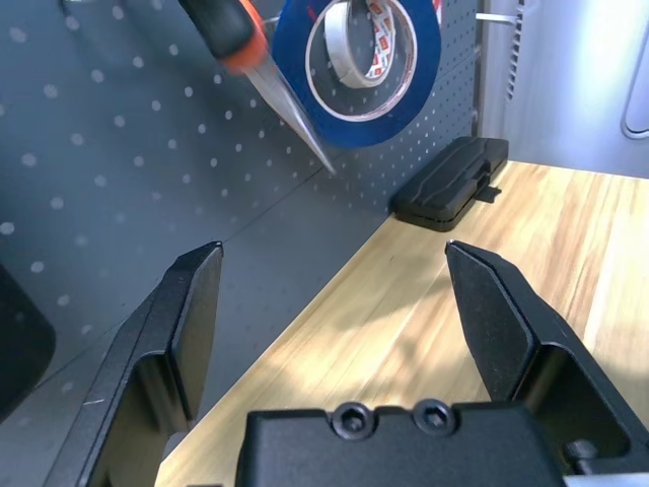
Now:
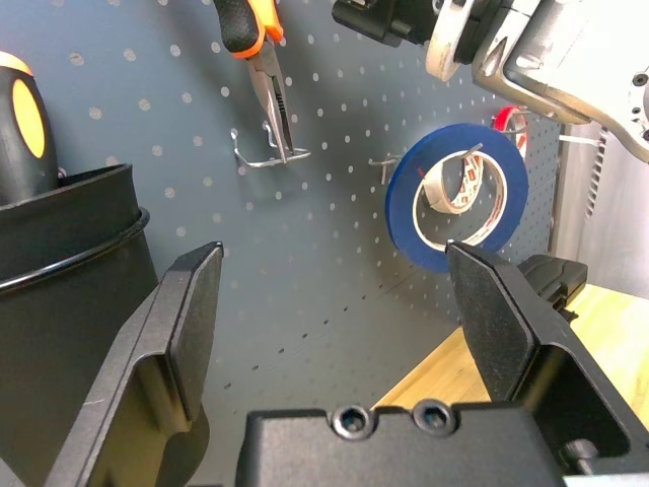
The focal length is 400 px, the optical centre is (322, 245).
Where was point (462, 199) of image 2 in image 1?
[376, 71]
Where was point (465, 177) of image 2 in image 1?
[377, 46]
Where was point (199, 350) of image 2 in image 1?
on the gripper
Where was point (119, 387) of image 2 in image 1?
on the gripper
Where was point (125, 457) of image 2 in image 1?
on the gripper
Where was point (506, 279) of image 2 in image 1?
on the gripper
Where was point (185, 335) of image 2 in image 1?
on the gripper
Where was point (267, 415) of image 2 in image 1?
on the gripper
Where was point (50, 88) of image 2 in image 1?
out of view
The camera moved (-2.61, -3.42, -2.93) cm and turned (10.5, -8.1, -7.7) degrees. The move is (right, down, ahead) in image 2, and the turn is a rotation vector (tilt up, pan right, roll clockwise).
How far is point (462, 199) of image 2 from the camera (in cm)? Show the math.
In image 1: (376, 71)
Lens distortion: small
Corrected for the turn = (376, 71) rotated by (-10.5, 8.1, 7.7) degrees = (448, 160)
Parallax in y = 160 - 199 = -39 px
Pixels from centre = 160 - 245 = -85 px
Depth = (focal length * move down - pixels from centre * move ahead) / parallax = (400 * (-3.42) - (-85) * (-2.93)) / (-39) = (-1368 - 249.05) / (-39) = -1617.05 / (-39) = 41.5 cm
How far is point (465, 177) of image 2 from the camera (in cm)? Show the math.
In image 1: (377, 46)
Lens distortion: small
Corrected for the turn = (377, 46) rotated by (-10.5, 8.1, 7.7) degrees = (451, 138)
Parallax in y = 138 - 177 = -39 px
Pixels from centre = 138 - 245 = -107 px
Depth = (focal length * move down - pixels from centre * move ahead) / parallax = (400 * (-3.42) - (-107) * (-2.93)) / (-39) = (-1368 - 313.51) / (-39) = -1681.51 / (-39) = 43.1 cm
